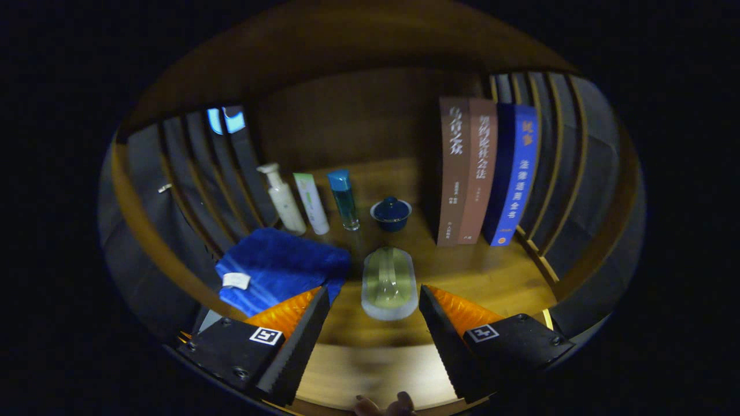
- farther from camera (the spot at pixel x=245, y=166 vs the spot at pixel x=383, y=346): The spot at pixel x=245, y=166.
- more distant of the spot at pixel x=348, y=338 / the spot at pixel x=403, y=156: The spot at pixel x=403, y=156.
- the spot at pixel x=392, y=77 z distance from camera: 26.3 cm.
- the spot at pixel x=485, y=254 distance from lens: 26.7 cm.
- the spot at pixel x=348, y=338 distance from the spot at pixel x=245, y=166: 41.3 cm.
